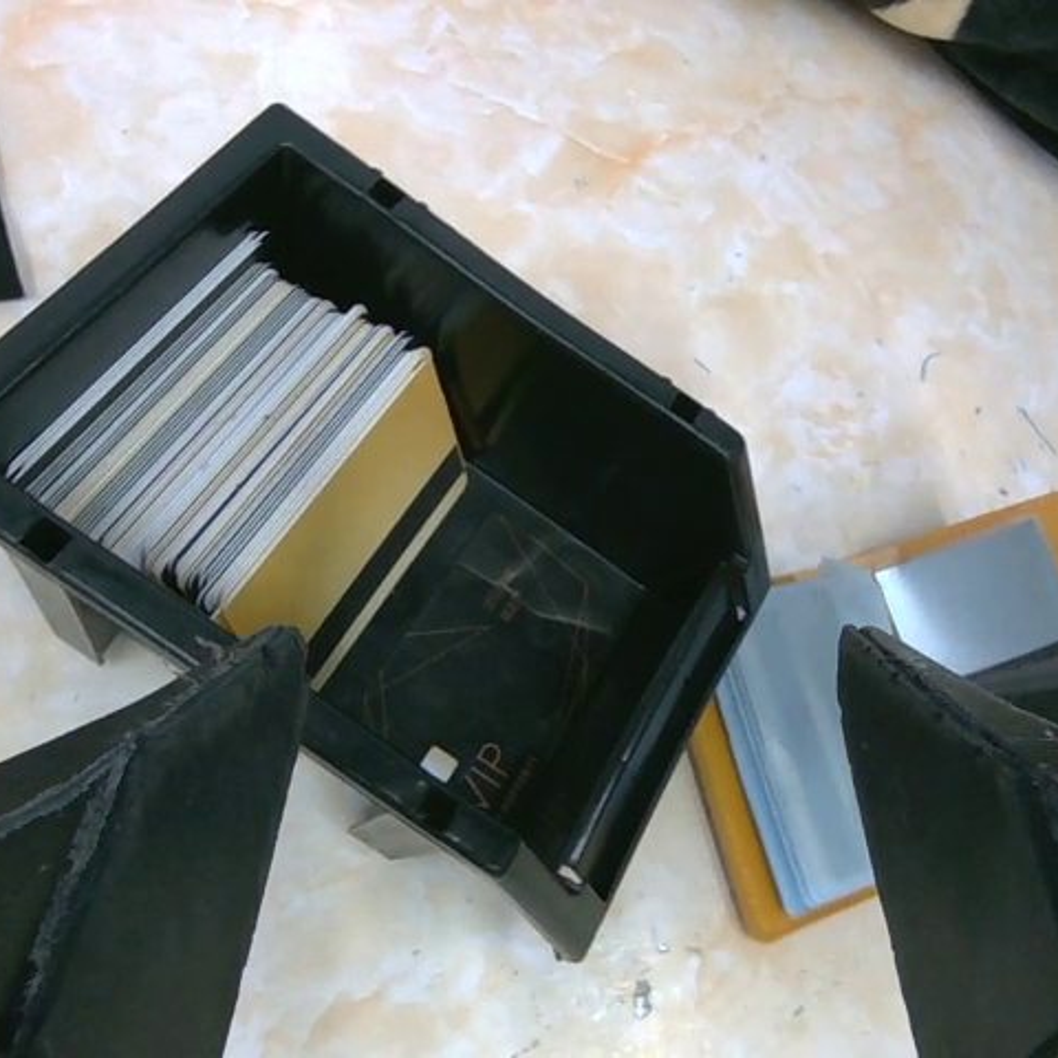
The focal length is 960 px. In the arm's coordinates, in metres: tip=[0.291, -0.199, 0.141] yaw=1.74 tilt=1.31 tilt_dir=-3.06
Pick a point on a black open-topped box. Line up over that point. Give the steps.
Black open-topped box: at (583, 556)
Going straight down, the gripper lands at: (422, 779)
Error right in the image ≈ 0.045 m
Error up in the image ≈ 0.071 m
Image right, in the arm's axes = (cos(yaw), sin(yaw)) = (cos(1.74), sin(1.74)) = (-0.168, 0.986)
Image up, in the arm's axes = (-sin(yaw), cos(yaw)) = (-0.986, -0.168)
Move = error right × image right + error up × image up = 0.045 × (-0.168, 0.986) + 0.071 × (-0.986, -0.168) = (-0.078, 0.032) m
Target = tip + move = (0.291, -0.199) + (-0.078, 0.032) = (0.213, -0.167) m
Distance to move = √((-0.078)² + 0.032²) = 0.084 m
Lined up to begin with (within 0.02 m)? 0.084 ≥ 0.02, so no
